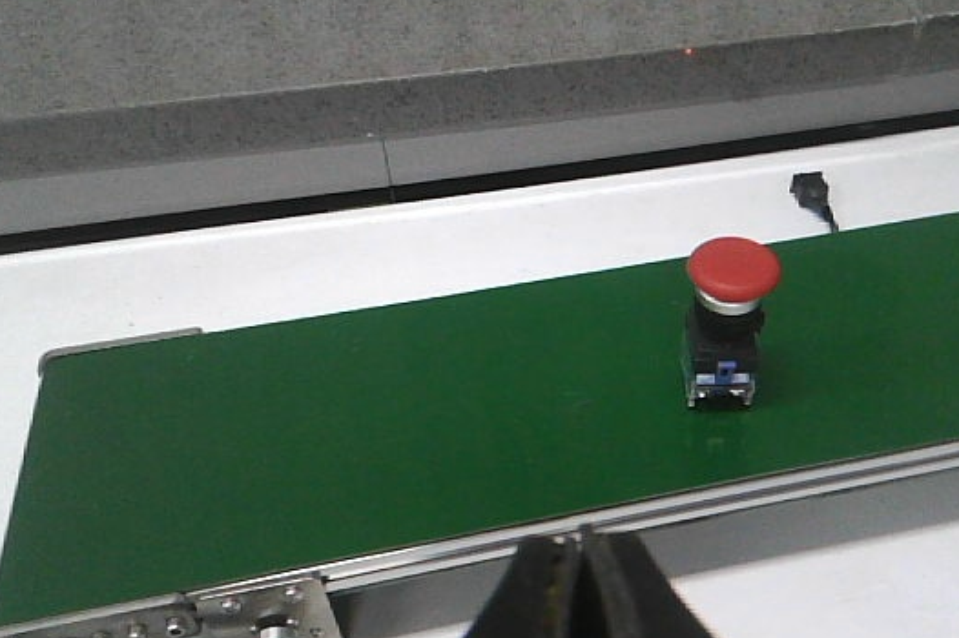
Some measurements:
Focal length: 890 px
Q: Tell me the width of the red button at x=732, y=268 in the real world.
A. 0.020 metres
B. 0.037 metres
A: B
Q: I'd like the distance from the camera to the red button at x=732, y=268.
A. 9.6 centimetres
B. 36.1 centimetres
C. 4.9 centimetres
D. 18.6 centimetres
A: B
